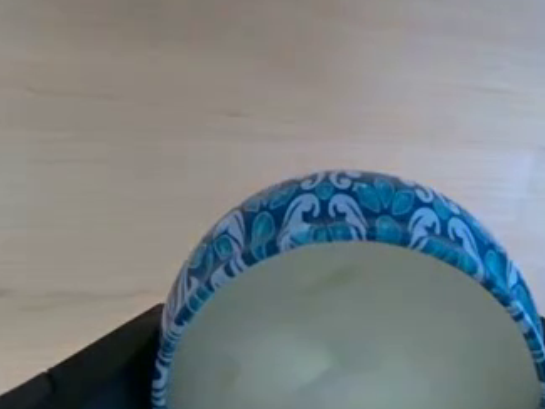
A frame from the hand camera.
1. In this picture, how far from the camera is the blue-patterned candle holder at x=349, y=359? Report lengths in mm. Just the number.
80
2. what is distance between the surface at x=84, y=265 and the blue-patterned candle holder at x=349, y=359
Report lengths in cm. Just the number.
9.5
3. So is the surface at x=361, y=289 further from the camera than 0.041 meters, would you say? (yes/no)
yes
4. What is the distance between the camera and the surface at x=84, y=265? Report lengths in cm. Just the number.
15.1
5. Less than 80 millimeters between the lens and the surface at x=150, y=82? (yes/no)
no
